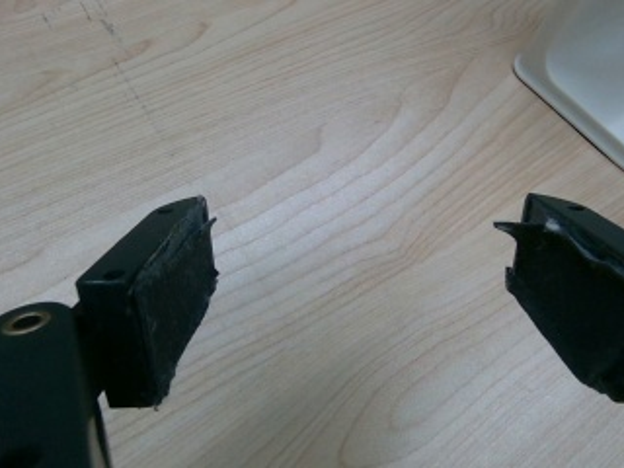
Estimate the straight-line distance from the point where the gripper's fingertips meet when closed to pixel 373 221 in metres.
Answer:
0.083

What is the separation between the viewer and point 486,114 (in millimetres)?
224

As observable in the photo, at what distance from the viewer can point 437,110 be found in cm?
22.3

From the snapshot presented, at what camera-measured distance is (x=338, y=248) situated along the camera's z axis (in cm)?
18.1

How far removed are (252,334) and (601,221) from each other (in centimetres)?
12.1

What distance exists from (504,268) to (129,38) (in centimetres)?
22.5

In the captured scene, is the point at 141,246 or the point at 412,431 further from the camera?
the point at 412,431

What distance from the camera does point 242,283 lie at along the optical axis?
172mm

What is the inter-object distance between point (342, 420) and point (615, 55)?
254 millimetres

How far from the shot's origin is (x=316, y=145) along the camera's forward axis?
20.7 centimetres

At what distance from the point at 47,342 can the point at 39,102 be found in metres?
0.185

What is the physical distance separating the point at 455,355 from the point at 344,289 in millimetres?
51

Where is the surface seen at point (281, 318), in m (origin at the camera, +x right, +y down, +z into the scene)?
(-0.011, 0.033, 0.166)

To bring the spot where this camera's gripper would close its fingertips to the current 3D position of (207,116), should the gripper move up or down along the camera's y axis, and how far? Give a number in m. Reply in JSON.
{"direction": "up", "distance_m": 0.053}

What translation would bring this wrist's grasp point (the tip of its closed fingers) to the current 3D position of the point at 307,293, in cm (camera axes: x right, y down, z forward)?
(-1.3, 2.9, 6.4)

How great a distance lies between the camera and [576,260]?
0.082 meters

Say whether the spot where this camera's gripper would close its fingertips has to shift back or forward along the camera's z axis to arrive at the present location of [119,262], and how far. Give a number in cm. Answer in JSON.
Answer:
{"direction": "back", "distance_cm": 3.0}

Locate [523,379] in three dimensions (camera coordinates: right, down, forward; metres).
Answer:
(0.082, 0.057, 0.160)

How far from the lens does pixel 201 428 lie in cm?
14.6

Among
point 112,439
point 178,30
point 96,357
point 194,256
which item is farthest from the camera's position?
point 178,30

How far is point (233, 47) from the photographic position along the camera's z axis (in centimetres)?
23.5

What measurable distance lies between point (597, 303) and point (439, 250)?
0.354 ft

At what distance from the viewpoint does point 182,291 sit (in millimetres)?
90

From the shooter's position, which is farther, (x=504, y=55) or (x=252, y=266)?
(x=504, y=55)

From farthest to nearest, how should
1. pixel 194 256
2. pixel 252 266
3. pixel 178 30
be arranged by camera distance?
pixel 178 30
pixel 252 266
pixel 194 256

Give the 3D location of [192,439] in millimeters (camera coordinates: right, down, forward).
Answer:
(-40, 69, 145)
